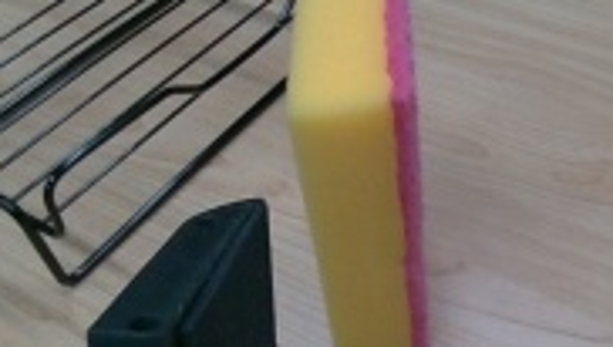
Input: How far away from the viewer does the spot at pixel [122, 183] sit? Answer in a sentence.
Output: Relative to the camera, the spot at pixel [122, 183] sits at a depth of 32.4 cm.
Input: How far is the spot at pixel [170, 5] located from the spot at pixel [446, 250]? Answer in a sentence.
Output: The distance from the spot at pixel [170, 5] to the spot at pixel [446, 250] is 23.3 cm.
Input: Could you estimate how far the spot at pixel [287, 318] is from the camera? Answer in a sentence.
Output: The spot at pixel [287, 318] appears at a camera distance of 25.9 cm.
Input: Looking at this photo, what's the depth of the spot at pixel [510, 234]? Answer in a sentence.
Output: In camera coordinates, the spot at pixel [510, 234] has a depth of 27.0 cm.
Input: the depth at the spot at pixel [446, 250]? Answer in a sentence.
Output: The distance between the lens and the spot at pixel [446, 250] is 27.0 cm.
